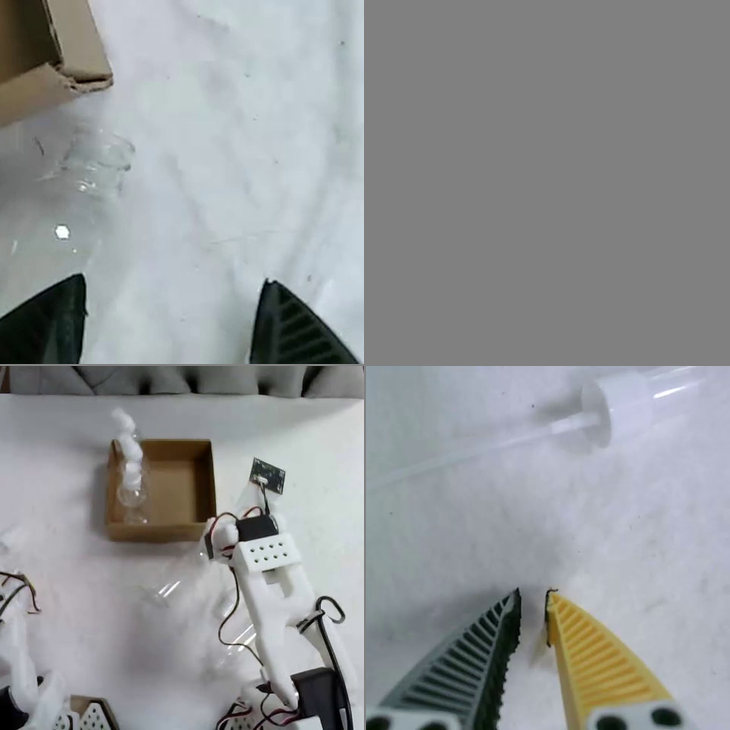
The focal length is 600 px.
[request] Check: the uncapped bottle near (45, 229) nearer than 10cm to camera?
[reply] Nope
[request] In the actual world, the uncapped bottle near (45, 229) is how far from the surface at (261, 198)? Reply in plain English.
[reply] Approximately 6.9cm.
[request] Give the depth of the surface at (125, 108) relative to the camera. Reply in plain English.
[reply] Roughly 18.4cm from the viewpoint.
